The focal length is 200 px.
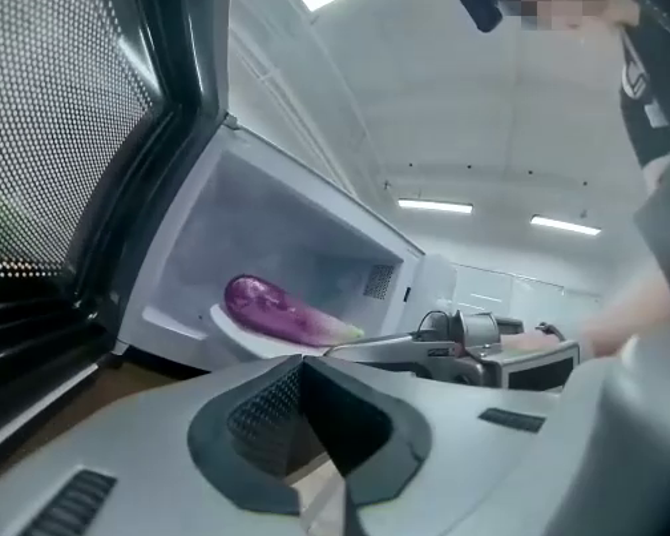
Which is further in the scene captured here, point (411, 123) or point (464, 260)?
point (464, 260)

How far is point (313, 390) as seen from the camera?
0.302ft

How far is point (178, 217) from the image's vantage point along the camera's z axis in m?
0.139

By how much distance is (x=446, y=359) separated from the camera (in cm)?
14.8

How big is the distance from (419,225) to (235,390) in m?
5.102

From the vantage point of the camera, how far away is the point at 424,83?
6.236 feet

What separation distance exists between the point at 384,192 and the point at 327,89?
2399 millimetres

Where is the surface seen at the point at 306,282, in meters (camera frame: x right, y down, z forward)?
(-0.071, 0.037, 0.496)

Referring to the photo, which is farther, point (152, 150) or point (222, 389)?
point (152, 150)

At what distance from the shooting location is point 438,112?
2.245 m

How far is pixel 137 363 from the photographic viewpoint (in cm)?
12.5

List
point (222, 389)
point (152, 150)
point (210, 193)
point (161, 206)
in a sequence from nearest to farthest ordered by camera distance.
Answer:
point (222, 389) < point (152, 150) < point (161, 206) < point (210, 193)

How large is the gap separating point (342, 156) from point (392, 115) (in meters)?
1.051

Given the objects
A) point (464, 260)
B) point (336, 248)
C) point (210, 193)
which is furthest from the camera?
point (464, 260)

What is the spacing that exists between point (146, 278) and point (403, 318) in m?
0.324

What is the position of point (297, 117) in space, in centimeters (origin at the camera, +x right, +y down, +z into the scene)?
(-41.8, -182.5, 202.5)

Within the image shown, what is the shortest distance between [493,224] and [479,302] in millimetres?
1715

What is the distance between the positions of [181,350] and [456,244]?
183.82 inches

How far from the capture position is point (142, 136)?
0.241 ft

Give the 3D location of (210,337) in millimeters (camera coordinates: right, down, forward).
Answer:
(-118, 70, 168)

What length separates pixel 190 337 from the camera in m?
0.153

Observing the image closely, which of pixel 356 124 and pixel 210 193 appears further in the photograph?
pixel 356 124

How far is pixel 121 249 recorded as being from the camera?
9.0 centimetres
